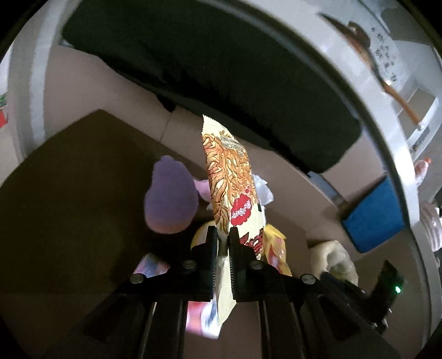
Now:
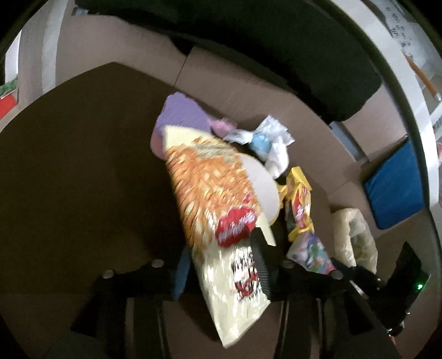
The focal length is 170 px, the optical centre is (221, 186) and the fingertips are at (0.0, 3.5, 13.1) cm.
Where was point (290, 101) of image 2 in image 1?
[270, 159]
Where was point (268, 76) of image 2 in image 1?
[250, 138]
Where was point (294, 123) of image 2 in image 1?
[274, 178]
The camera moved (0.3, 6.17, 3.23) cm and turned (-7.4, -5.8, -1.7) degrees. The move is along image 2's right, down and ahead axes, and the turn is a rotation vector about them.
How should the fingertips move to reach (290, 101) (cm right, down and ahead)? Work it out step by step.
Match in image 1: (270, 159)
Lens distortion: too large to triangulate
Depth ≈ 25.3 cm
Right of the camera ≈ 12.1 cm
Down from the camera ≈ -14.8 cm
Offset = (right, down, depth) - fingertips = (12.1, -14.8, 25.3) - (0.0, 3.5, 13.1) = (12.1, -18.3, 12.2) cm
Is that point where the fingertips would close? no
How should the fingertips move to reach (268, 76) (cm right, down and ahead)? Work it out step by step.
Match in image 1: (250, 138)
Lens distortion: too large to triangulate
Depth ≈ 22.3 cm
Right of the camera ≈ 7.4 cm
Down from the camera ≈ -17.5 cm
Offset = (right, down, depth) - fingertips = (7.4, -17.5, 22.3) - (0.0, 3.5, 13.1) = (7.4, -21.0, 9.2) cm
Is that point where the fingertips would close? no
